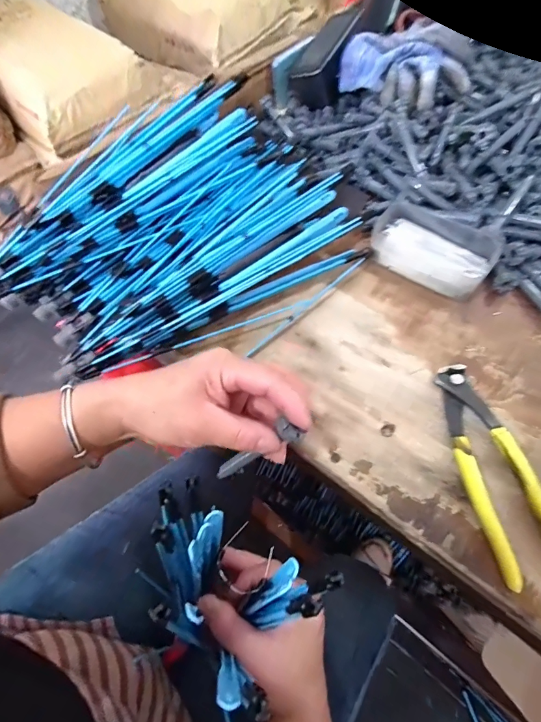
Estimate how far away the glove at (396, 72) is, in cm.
46.5
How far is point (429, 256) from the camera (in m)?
0.378
